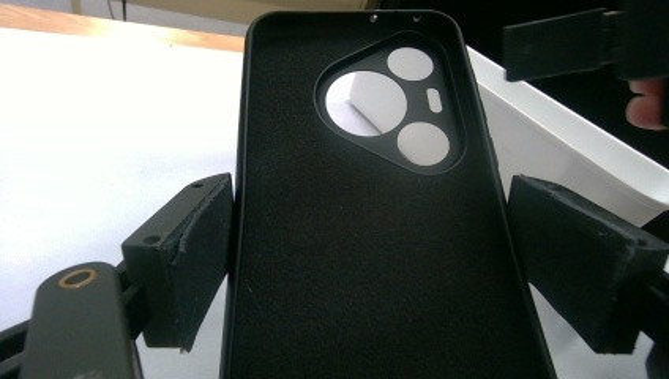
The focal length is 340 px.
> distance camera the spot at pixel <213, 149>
approx. 9.7 inches
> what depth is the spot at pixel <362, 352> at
approx. 3.1 inches
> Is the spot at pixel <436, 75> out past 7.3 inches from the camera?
no
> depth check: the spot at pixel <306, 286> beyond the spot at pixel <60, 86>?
no
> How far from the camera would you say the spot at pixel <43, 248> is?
approx. 6.0 inches
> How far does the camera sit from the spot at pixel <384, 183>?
approx. 3.8 inches
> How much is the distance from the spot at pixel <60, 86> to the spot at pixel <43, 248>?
approx. 5.8 inches
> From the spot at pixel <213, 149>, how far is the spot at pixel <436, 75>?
approx. 7.1 inches
